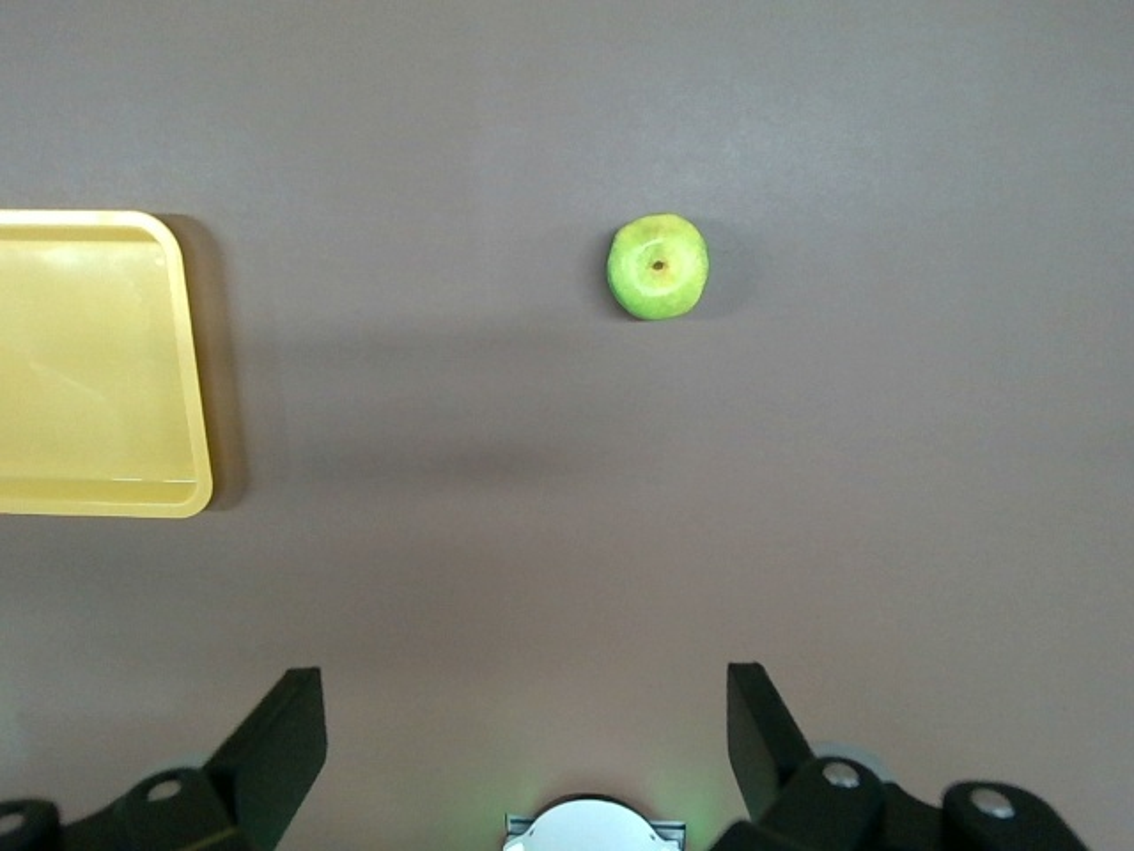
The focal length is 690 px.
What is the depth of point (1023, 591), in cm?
61.3
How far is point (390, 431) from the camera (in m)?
0.609
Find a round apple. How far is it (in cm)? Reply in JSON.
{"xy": [660, 256], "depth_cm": 48.8}
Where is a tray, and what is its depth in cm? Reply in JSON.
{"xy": [100, 389], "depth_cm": 60.8}
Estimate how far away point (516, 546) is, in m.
0.632
